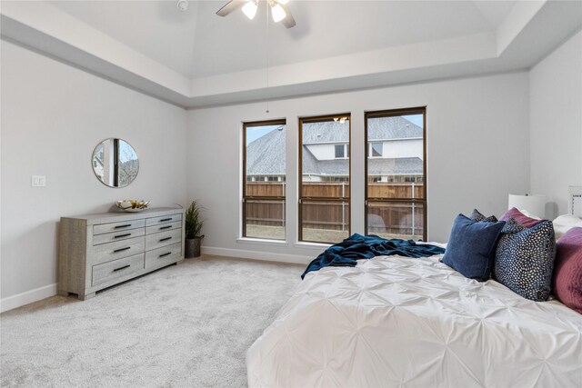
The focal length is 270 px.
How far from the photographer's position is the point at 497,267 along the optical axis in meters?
1.66

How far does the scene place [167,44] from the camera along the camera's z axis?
362 cm

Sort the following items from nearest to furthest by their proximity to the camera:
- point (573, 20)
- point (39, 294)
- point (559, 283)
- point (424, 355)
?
point (424, 355), point (559, 283), point (573, 20), point (39, 294)

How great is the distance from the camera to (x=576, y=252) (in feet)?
4.54

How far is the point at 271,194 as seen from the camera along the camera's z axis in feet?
14.9

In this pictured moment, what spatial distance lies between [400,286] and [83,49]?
372cm

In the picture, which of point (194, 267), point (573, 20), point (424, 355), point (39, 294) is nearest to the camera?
point (424, 355)

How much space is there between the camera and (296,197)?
428 cm

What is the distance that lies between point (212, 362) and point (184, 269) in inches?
89.7

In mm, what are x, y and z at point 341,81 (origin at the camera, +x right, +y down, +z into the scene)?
(682, -1523, 3654)

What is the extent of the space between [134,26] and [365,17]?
2721 millimetres

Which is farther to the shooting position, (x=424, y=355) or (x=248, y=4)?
(x=248, y=4)

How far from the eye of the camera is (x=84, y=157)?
330 cm

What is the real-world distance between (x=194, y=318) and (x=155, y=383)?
2.64 feet

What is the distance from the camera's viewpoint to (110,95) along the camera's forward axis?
358cm

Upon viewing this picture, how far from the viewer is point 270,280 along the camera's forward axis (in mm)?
3430

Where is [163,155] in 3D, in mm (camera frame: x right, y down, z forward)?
(-2088, -624, 4422)

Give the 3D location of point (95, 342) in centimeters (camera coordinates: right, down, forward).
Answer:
(-148, 112, 204)

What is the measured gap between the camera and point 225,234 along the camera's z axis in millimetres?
4656

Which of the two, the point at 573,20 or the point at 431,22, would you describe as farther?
the point at 431,22

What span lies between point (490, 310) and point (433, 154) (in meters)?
2.78

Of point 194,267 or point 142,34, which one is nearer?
point 142,34

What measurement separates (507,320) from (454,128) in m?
3.00
